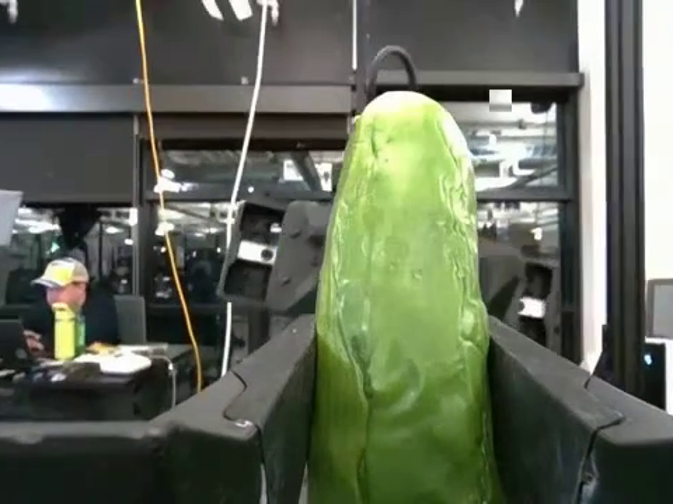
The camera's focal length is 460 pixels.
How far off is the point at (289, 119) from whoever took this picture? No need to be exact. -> 3.3 meters
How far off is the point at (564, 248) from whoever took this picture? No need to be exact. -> 3.4 meters
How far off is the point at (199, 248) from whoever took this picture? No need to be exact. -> 3.5 meters
